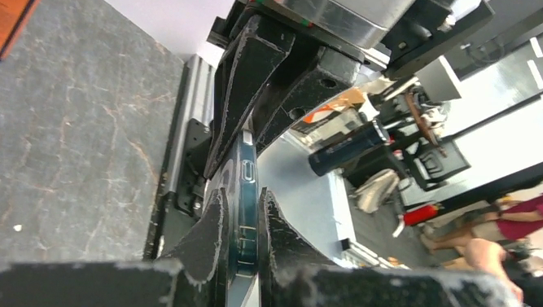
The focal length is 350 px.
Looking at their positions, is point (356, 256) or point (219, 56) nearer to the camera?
point (219, 56)

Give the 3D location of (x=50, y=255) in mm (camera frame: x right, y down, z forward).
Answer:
(-241, 111, 368)

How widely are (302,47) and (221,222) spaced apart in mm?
103

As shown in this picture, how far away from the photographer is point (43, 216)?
0.38 meters

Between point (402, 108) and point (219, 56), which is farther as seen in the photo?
point (402, 108)

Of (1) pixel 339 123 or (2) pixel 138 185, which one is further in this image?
(1) pixel 339 123

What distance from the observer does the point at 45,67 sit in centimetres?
47.1

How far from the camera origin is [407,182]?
13.226 ft

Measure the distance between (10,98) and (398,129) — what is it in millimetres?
4070

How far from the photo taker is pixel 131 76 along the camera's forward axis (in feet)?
1.97

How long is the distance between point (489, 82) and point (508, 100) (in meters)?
0.26

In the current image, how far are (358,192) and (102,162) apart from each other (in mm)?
3135

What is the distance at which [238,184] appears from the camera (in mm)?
152

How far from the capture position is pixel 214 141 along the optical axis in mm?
243

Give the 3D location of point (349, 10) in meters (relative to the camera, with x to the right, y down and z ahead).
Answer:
(0.024, -0.045, 0.110)

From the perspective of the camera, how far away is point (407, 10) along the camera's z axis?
4.60 inches

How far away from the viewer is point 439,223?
13.761 ft

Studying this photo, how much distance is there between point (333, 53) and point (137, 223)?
0.40 m

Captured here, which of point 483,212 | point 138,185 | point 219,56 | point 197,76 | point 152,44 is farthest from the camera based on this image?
point 483,212

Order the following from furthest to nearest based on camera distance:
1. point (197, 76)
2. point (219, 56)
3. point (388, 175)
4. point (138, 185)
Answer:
point (388, 175) → point (219, 56) → point (197, 76) → point (138, 185)

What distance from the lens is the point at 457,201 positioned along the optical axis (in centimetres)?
402.7

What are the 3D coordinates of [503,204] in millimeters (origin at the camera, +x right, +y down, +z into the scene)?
(2476, 548, 3900)

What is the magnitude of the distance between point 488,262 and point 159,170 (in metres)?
0.87
